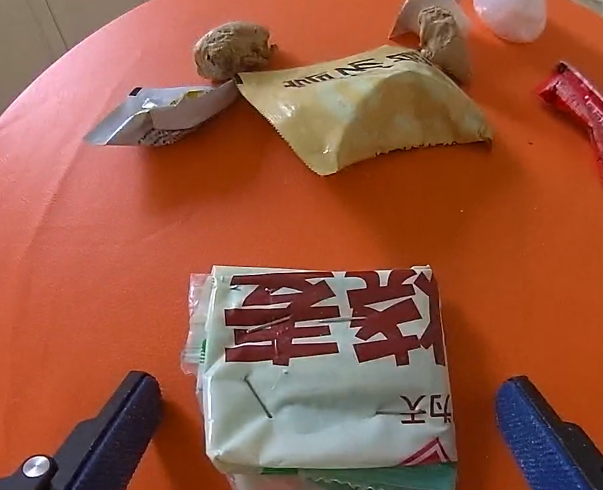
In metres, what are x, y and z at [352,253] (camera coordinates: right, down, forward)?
(0.018, 0.003, 0.152)

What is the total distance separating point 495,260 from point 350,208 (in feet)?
0.20

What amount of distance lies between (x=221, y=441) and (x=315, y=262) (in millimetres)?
76

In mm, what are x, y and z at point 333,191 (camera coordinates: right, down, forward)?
(13, -22, 167)

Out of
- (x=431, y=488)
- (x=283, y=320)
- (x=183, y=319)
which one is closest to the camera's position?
(x=431, y=488)

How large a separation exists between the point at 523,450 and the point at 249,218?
125 millimetres

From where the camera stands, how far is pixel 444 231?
0.16m

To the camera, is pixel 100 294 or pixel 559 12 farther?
pixel 559 12

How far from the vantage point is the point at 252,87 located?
17.1 cm

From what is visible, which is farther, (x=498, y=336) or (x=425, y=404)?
(x=498, y=336)

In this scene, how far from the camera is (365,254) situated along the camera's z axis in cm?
15.2

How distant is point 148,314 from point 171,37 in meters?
0.19

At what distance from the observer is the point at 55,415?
0.405 ft

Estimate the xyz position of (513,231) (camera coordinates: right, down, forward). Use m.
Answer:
(0.086, -0.006, 0.155)

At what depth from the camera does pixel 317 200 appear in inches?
6.50

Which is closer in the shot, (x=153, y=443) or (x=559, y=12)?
(x=153, y=443)

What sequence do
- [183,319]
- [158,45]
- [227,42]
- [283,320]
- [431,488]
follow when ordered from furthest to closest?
[158,45]
[227,42]
[183,319]
[283,320]
[431,488]

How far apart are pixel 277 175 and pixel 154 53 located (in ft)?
0.45

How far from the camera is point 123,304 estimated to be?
145 mm

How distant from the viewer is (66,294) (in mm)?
148

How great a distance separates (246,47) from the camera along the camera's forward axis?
0.627 feet

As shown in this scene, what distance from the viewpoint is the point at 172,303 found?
145mm

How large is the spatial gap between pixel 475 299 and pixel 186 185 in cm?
12.4
